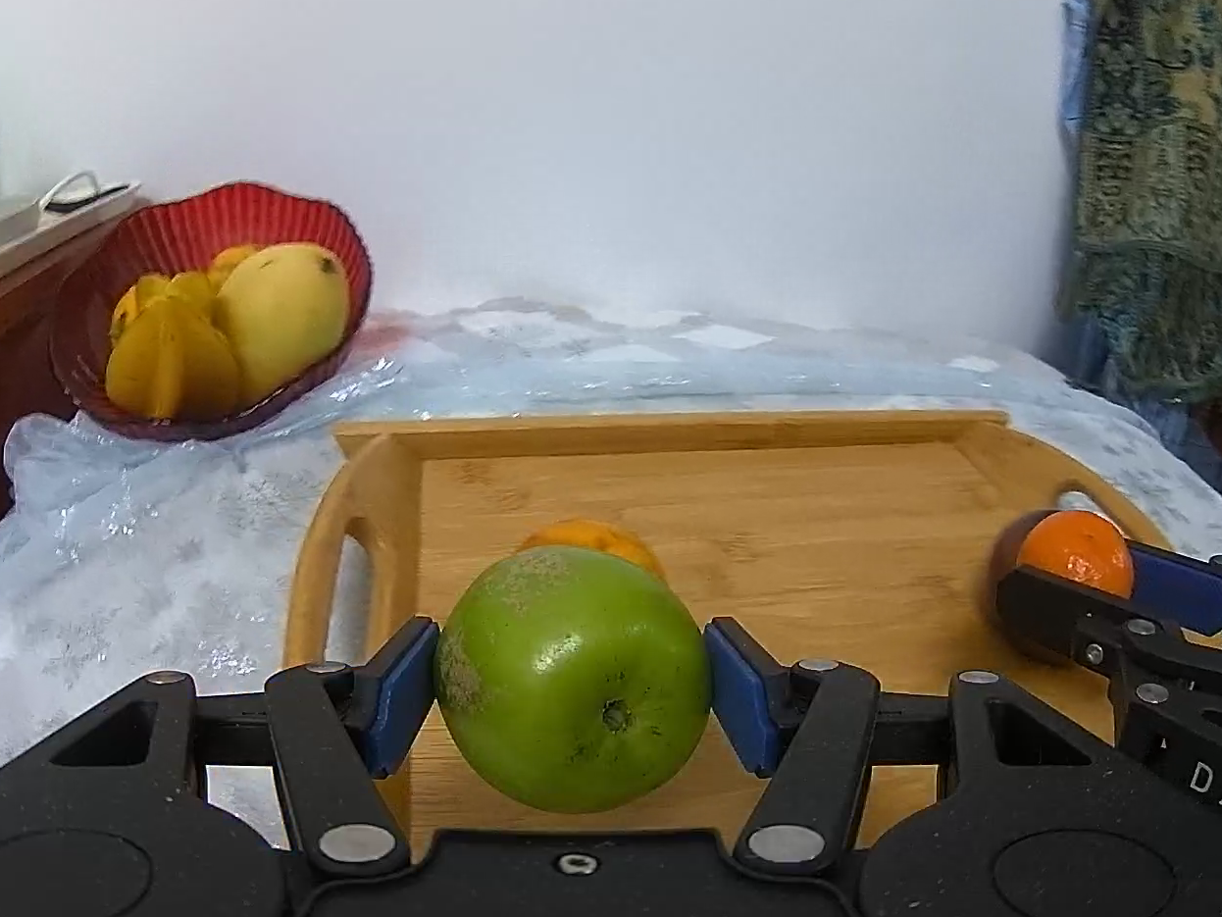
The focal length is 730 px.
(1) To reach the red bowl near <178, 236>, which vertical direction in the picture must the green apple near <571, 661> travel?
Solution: up
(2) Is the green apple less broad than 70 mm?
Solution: yes
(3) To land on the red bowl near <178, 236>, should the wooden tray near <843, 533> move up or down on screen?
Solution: up
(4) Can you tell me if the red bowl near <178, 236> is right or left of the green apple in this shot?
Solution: left
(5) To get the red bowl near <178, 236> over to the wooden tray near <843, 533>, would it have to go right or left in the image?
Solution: right
